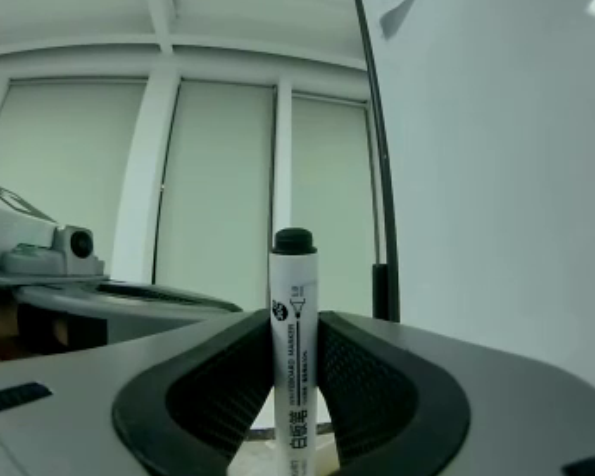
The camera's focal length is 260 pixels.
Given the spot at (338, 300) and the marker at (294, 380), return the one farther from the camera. The spot at (338, 300) is further.
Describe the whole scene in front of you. I see an indoor space with tall windows covered by pale blinds and a white ceiling above. On the left is some white and grey equipment with a round dark lens-like part, and on the right is a large plain white surface with a dark edge. In the foreground, my black textured fingers are around a white marker with a dark cap.
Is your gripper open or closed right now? Closed around an object
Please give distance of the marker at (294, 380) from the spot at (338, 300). Somewhere around 1.82 meters.
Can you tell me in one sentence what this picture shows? A white whiteboard marker with a black cap stands upright between the dark gripper fingers, with tall covered windows behind it.
